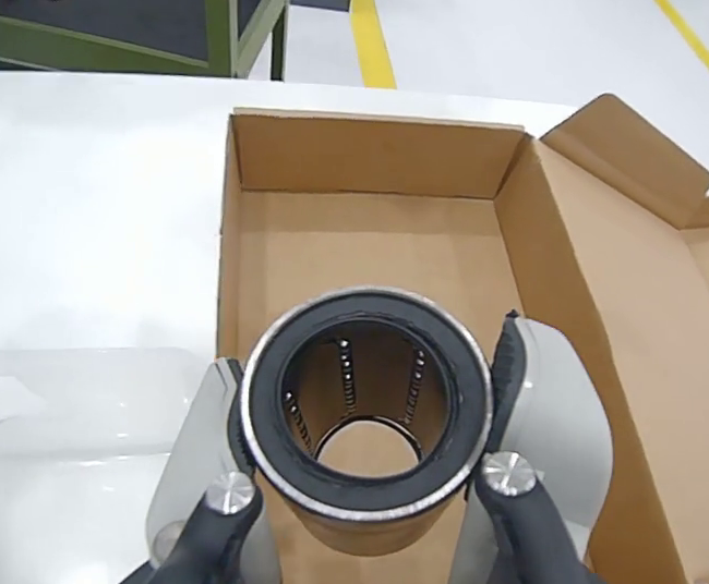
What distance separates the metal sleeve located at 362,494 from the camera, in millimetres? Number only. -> 96
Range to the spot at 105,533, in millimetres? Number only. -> 266
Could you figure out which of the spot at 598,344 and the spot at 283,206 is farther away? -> spot at 283,206
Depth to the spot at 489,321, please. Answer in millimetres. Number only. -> 366
